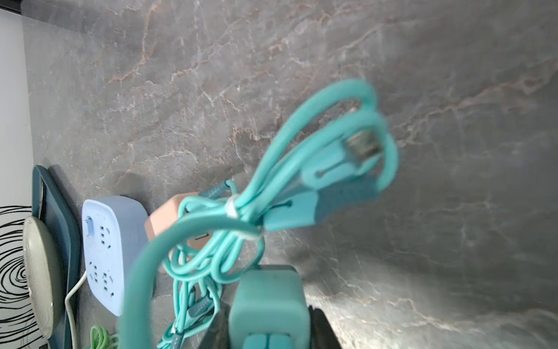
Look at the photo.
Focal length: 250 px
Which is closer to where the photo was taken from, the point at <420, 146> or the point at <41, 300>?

The point at <420, 146> is closer to the camera.

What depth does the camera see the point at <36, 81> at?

It's roughly 43.9 cm from the lens.

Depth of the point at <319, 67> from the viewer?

12.5 cm.

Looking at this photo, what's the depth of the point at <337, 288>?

12.5 cm or so.

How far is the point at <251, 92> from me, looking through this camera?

About 15.1 cm.

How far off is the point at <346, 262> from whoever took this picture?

The depth is 12.2 cm.

